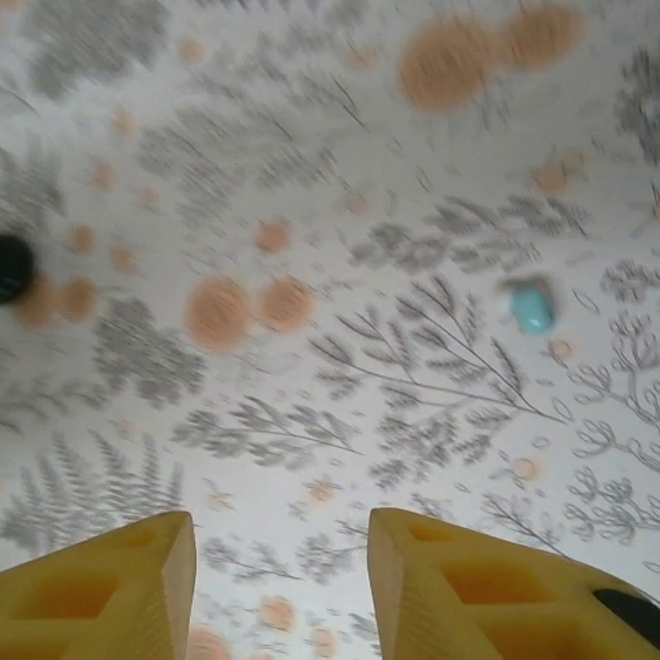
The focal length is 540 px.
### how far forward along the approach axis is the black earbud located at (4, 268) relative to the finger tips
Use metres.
Something like 0.269 m.

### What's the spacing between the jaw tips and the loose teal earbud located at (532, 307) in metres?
I'd put it at 0.178 m.

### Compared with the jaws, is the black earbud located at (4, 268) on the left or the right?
Should be left.

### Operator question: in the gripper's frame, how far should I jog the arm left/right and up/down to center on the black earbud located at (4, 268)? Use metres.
It's 0.178 m to the left and 0.041 m down in the gripper's frame.

